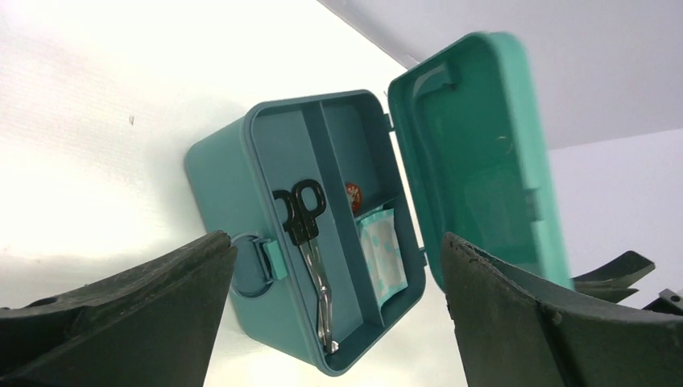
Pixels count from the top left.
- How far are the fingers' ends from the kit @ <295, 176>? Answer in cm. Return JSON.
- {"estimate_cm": 15.2}
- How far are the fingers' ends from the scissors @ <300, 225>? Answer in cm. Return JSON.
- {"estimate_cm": 13.9}
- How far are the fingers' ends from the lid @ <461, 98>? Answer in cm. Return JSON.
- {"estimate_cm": 17.4}
